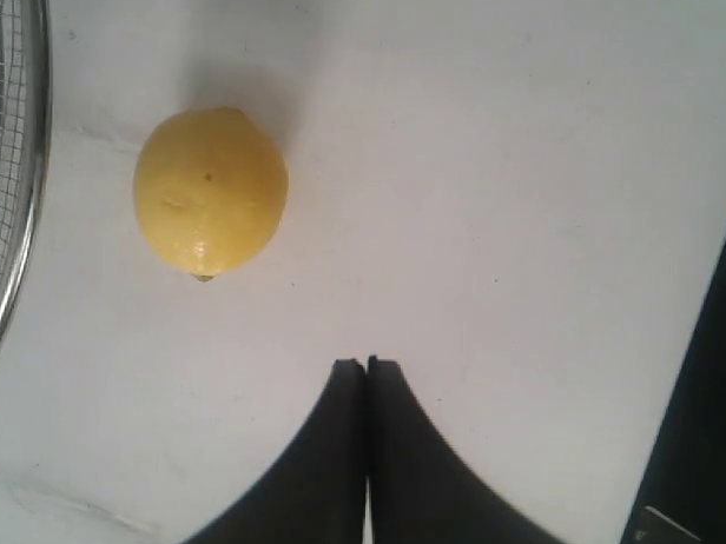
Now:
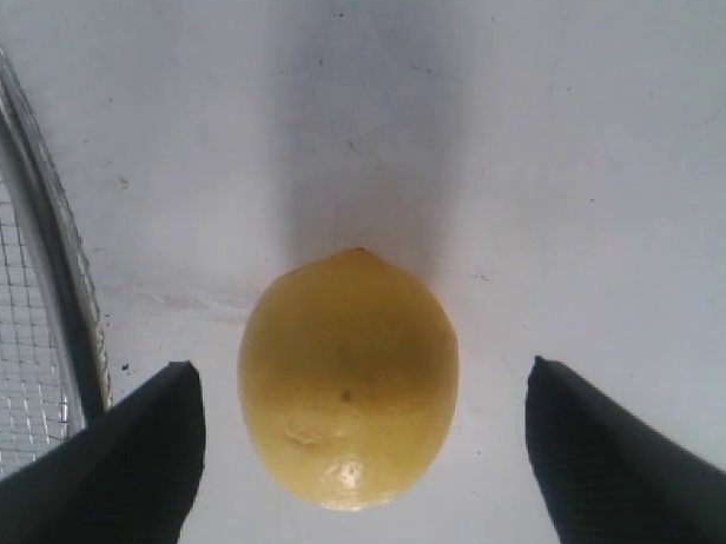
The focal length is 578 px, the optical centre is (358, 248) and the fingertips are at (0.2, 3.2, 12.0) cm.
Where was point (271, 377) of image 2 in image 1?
[160, 161]
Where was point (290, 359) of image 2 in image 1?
[175, 151]
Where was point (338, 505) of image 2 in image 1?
[188, 258]
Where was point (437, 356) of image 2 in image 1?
[274, 178]
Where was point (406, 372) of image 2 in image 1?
[252, 174]
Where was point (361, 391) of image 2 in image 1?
[219, 178]
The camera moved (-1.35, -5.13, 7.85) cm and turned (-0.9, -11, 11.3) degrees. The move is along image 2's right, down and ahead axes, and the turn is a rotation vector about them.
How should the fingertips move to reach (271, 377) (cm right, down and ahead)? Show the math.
Same point in image 1: (160, 161)
Lens distortion: small
With the camera's turn undone = (160, 161) rotated by (0.9, 11, -11.3) degrees = (264, 184)
Parallax in y = 184 − 377 = -193 px
Pixels from centre = 184 − 248 = -64 px
Depth = (focal length × move down − pixels from centre × move ahead) ÷ parallax = (578 × (-5.13) − (-64) × 7.85) ÷ (-193) = (-2965.14 − (-502.4)) ÷ (-193) = -2462.74 ÷ (-193) = 12.8 cm
Right of the camera = (x − centre x) × depth ÷ focal length = (271 − 358) × 12.8 ÷ 578 = -1.9 cm
Down from the camera = (y − centre y) × depth ÷ focal length = (377 − 248) × 12.8 ÷ 578 = 2.9 cm
Offset = (right, down, depth) − fingertips = (-1.9, 2.9, 12.8) − (0.2, 3.2, 12.0) = (-2.1, -0.3, 0.8) cm
Is that point where the fingertips would close? maybe
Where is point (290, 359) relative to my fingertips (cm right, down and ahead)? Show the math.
Same point in image 1: (175, 151)
Lens distortion: small
With the camera's turn undone = (175, 151) rotated by (0.9, 11, -11.3) degrees = (275, 172)
Parallax in y = 172 − 359 = -187 px
Pixels from centre = 172 − 248 = -76 px
Depth = (focal length × move down − pixels from centre × move ahead) ÷ parallax = (578 × (-5.13) − (-76) × 7.85) ÷ (-187) = (-2965.14 − (-596.6)) ÷ (-187) = -2368.54 ÷ (-187) = 12.7 cm
Right of the camera = (x − centre x) × depth ÷ focal length = (290 − 358) × 12.7 ÷ 578 = -1.5 cm
Down from the camera = (y − centre y) × depth ÷ focal length = (359 − 248) × 12.7 ÷ 578 = 2.4 cm
Offset = (right, down, depth) − fingertips = (-1.5, 2.4, 12.7) − (0.2, 3.2, 12.0) = (-1.7, -0.8, 0.7) cm
Is that point where the fingertips would close? maybe
